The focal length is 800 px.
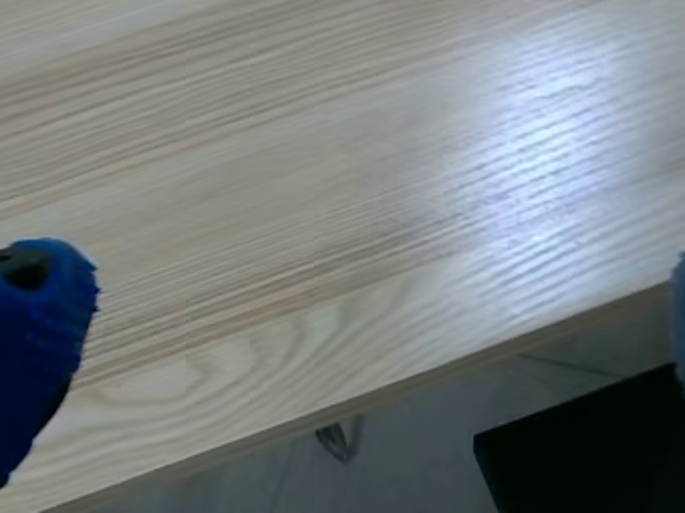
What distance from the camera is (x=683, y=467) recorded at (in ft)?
1.457

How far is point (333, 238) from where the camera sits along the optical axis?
0.286 m

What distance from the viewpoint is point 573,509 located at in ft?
1.464

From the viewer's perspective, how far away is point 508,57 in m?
0.316

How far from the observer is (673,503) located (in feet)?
1.432

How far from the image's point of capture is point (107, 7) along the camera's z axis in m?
0.363

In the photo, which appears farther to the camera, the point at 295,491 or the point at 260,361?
the point at 295,491

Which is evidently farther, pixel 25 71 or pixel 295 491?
pixel 295 491

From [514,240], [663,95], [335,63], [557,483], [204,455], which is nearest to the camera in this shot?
[204,455]

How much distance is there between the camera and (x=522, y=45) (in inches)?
12.52

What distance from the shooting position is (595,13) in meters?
0.321

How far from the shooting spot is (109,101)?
33.4 centimetres

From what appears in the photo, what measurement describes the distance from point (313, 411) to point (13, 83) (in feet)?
0.687

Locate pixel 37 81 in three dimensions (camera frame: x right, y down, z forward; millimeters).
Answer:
(-136, -78, 347)

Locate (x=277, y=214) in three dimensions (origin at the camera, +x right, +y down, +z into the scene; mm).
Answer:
(-24, -16, 295)

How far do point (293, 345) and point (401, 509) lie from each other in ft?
2.342

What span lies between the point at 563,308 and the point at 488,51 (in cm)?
11.6

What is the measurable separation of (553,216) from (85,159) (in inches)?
7.28

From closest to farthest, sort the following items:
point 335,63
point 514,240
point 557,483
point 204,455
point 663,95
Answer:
point 204,455 < point 514,240 < point 663,95 < point 335,63 < point 557,483

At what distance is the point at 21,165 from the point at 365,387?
17.5cm

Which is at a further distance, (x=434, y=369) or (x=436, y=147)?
(x=436, y=147)

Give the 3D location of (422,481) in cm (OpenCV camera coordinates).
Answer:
(9.3, 26.5, 93.7)

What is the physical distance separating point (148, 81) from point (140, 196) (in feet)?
0.195
